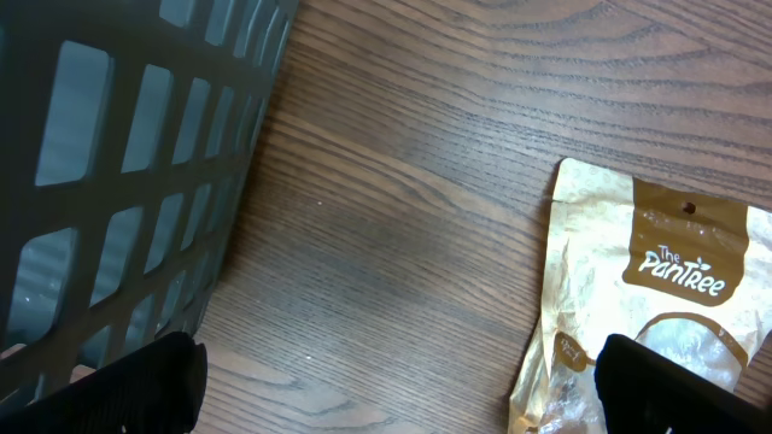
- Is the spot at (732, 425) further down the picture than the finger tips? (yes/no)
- Yes.
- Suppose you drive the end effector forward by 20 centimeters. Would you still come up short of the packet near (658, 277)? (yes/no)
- No
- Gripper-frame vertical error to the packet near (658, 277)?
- Move 6.0 centimeters down.
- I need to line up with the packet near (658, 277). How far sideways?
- It comes to 15.9 centimeters right.
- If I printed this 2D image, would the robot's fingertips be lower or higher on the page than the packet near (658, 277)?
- The robot's fingertips are lower in the 2D image.
